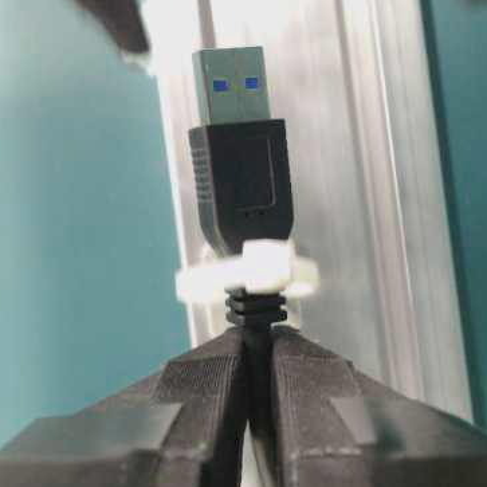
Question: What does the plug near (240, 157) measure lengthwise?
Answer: 3.4 cm.

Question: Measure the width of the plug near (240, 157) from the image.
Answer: 1.7 cm.

